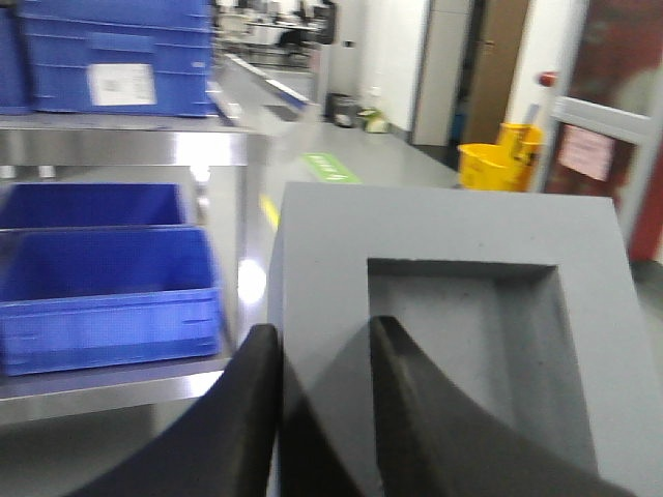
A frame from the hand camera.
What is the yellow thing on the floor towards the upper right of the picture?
A yellow bucket, probably for mopping

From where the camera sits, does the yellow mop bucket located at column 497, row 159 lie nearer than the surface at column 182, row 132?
no

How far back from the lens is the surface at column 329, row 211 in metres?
Maybe 0.128 metres.

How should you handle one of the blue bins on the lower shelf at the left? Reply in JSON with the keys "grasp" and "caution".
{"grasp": "hold it firmly by the rim and slide it straight out of the shelf", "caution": "keep it level in case there is something inside"}

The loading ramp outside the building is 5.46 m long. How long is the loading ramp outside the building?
5.46 m

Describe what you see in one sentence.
A grey rectangular frame-like object and dark gripper fingers fill the foreground, with blue plastic bins on metal shelving to the left and a yellow bucket on the floor in the blurry background.

